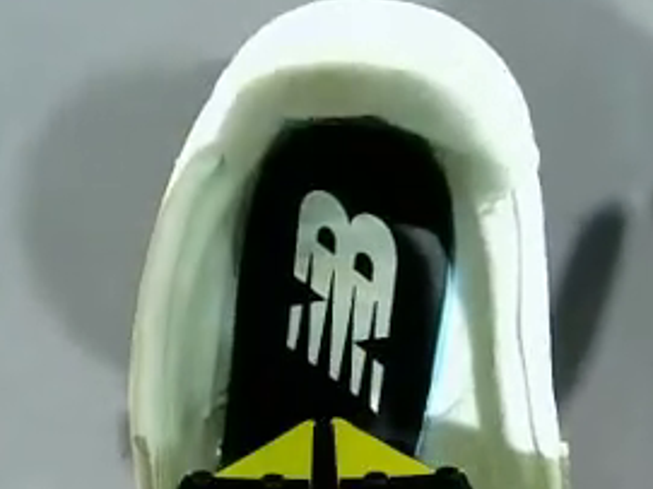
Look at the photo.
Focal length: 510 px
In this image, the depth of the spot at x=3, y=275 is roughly 17.0 cm.
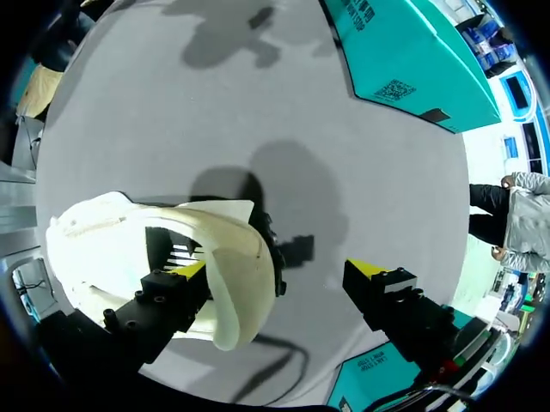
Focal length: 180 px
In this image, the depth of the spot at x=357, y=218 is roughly 19.1 cm.
